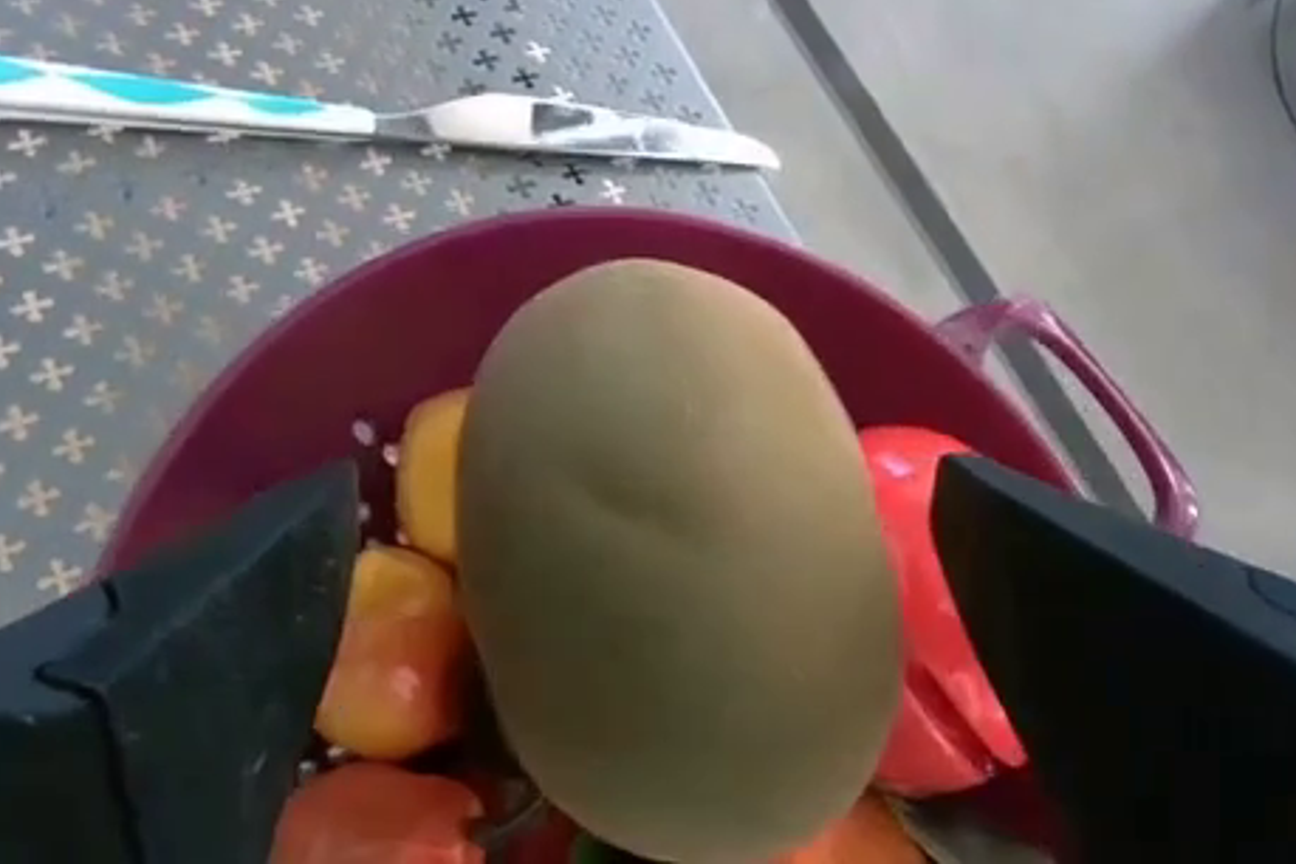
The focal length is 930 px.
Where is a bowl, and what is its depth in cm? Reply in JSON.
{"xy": [340, 348], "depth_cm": 13.4}
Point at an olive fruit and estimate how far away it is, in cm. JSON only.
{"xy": [659, 537], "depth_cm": 9.1}
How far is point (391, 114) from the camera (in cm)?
22.8
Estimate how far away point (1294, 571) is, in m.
1.523
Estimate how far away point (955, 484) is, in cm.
10.3
